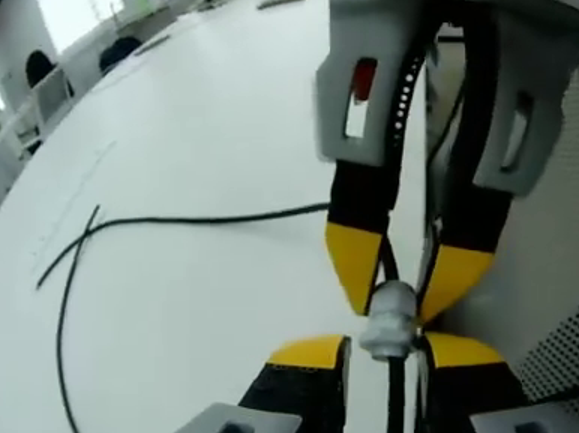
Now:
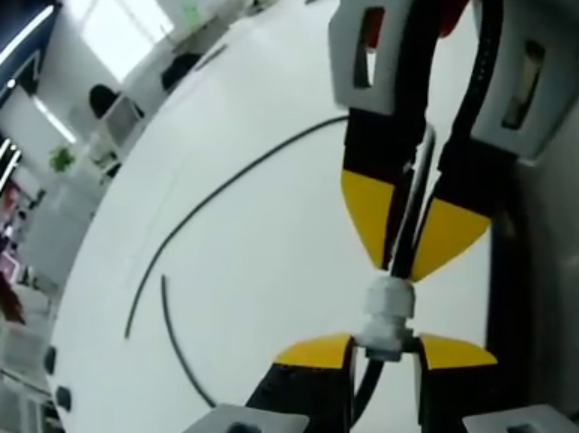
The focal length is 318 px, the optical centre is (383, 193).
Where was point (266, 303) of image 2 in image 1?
[175, 313]
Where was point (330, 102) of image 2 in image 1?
[262, 115]
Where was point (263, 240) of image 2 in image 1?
[177, 246]
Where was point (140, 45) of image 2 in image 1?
[86, 19]
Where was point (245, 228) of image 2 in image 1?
[159, 231]
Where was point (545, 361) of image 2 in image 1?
hidden
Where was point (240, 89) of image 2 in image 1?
[174, 85]
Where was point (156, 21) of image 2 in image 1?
out of view
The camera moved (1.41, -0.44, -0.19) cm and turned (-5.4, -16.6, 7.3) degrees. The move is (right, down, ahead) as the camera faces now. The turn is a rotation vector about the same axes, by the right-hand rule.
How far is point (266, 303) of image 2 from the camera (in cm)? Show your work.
Match in image 1: (175, 313)
Lens distortion: too large to triangulate
Depth by eye ≈ 27.9 cm
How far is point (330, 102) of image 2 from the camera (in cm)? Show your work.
Match in image 1: (262, 115)
Lens distortion: too large to triangulate
Depth by eye ≈ 43.8 cm
